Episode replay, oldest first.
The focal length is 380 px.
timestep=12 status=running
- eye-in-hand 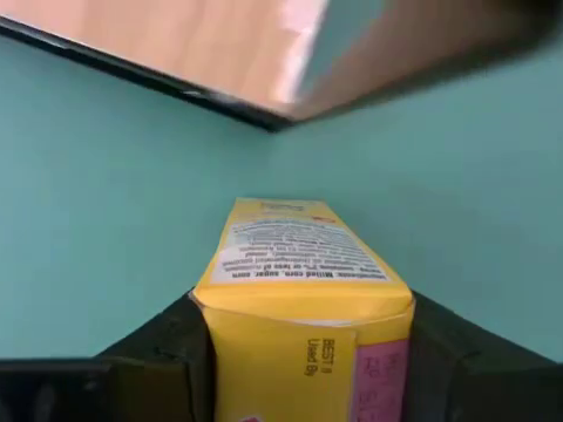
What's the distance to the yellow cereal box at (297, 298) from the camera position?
0.070 meters
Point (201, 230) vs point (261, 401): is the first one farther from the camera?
yep
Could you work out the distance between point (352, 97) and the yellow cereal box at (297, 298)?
0.137 meters
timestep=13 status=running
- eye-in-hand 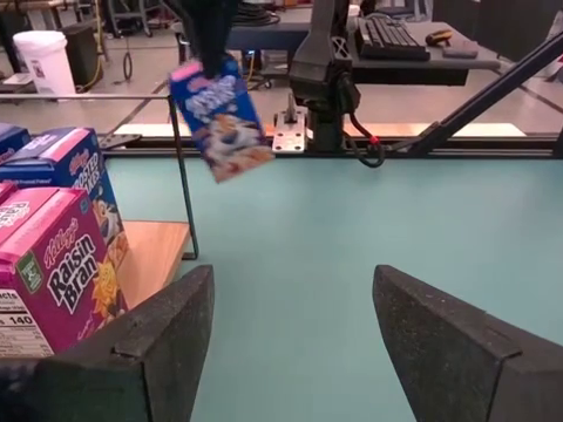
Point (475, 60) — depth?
0.928 meters
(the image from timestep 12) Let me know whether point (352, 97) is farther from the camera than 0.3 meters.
nope
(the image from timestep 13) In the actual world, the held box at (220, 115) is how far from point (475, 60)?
0.802 meters
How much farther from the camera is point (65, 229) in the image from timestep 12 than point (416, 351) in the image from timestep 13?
0.103 meters
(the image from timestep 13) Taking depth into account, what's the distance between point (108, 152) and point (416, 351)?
0.644 meters
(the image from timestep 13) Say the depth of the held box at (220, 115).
0.378 meters
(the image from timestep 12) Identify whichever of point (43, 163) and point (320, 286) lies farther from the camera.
point (43, 163)
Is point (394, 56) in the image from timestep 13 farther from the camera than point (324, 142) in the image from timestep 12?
yep
